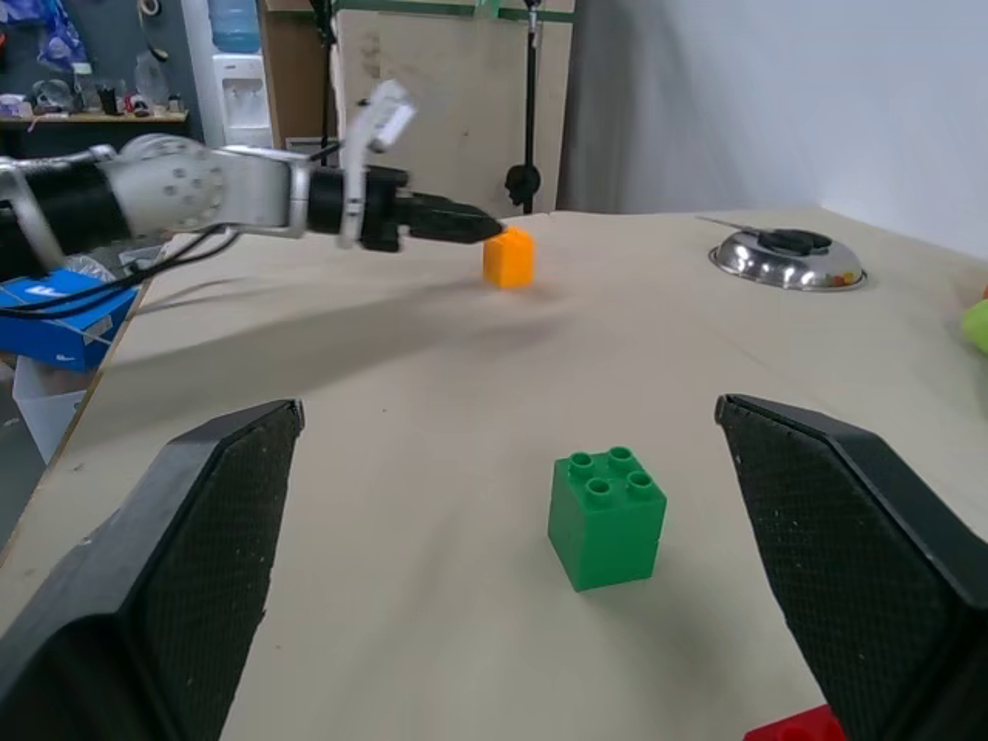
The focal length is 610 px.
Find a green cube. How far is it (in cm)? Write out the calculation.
Pixel: (607, 517)
Edge pixels: (598, 452), (617, 584)
Size in the image = sqrt((617 - 598)^2 + (584 - 452)^2) = 133 px
Real size: about 5.0 cm
Depth = focal length * real size / size in the image = 610 * 5.0 / 133 = 22.9 cm
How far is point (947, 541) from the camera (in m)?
0.06
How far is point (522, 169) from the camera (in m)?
1.02
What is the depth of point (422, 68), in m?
1.06
